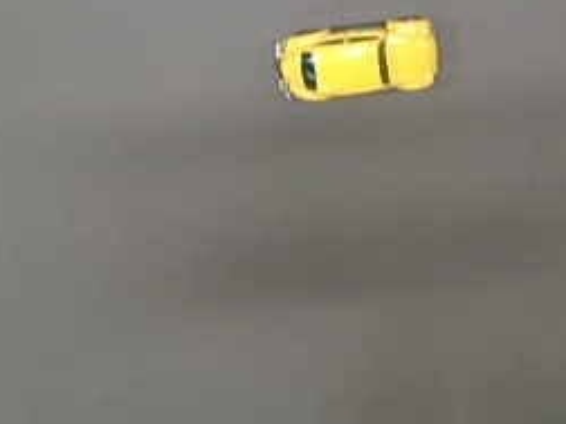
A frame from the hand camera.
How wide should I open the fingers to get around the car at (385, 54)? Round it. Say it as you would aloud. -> two inches
